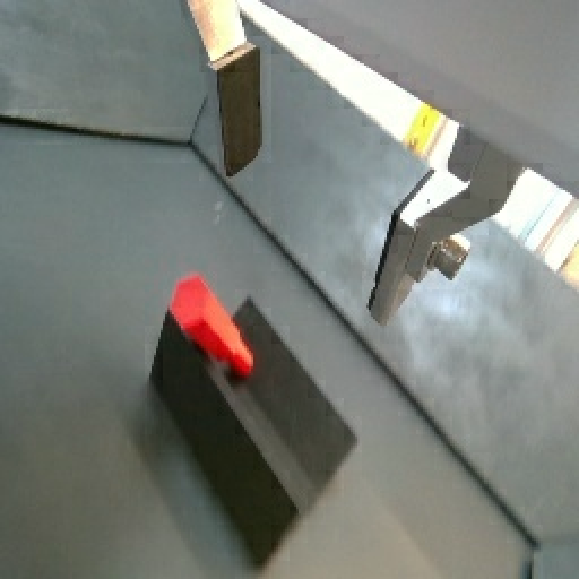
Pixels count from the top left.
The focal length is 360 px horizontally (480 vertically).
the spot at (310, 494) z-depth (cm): 23.5
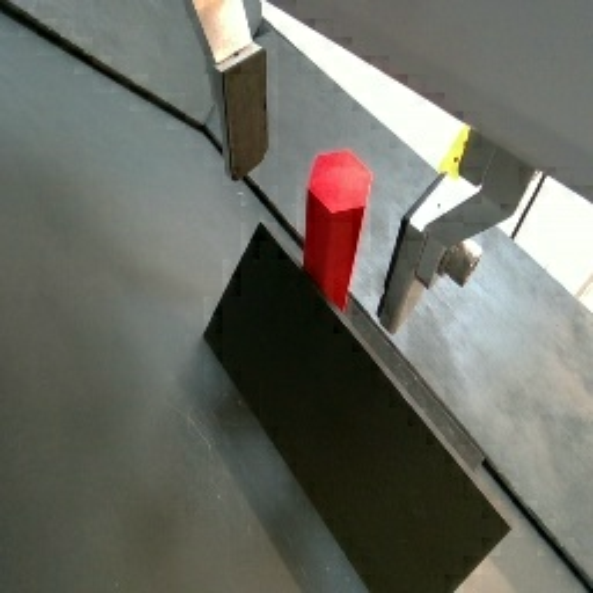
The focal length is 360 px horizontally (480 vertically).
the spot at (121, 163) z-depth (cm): 23.3
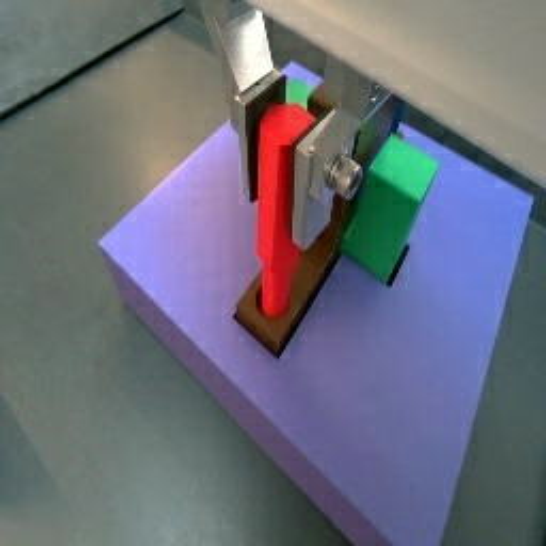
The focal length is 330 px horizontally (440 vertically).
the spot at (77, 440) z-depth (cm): 21.4
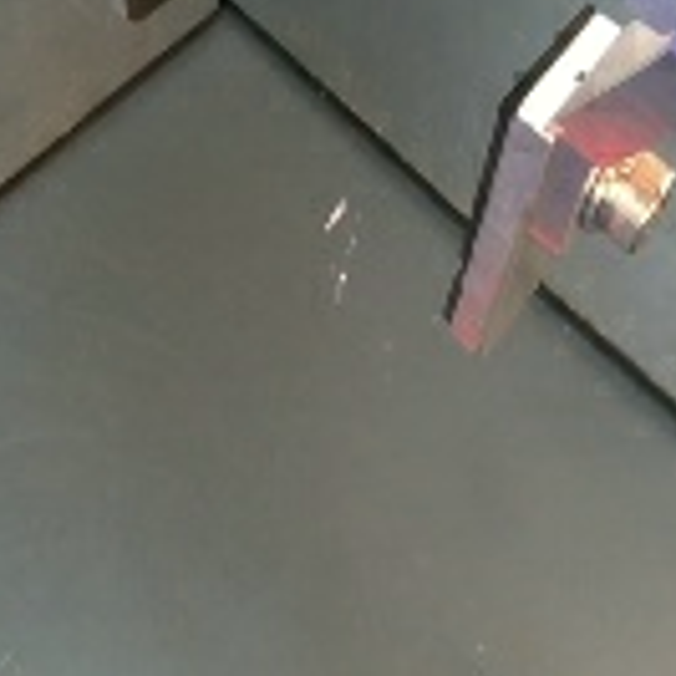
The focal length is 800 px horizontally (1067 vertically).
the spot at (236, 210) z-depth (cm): 37.0
